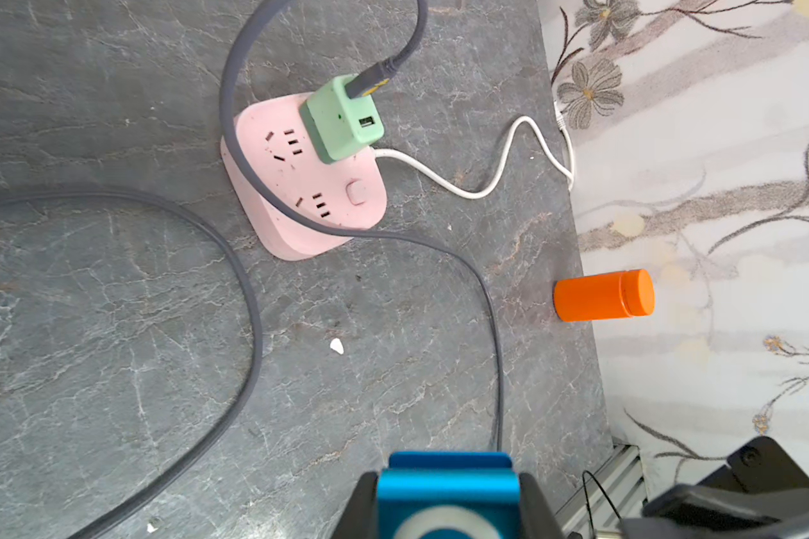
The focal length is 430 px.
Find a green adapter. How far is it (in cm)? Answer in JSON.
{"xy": [341, 122], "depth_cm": 26.6}
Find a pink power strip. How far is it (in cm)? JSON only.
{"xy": [338, 194], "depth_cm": 30.3}
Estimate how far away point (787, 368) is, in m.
0.550
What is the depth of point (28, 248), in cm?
20.2
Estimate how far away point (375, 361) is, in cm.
34.0
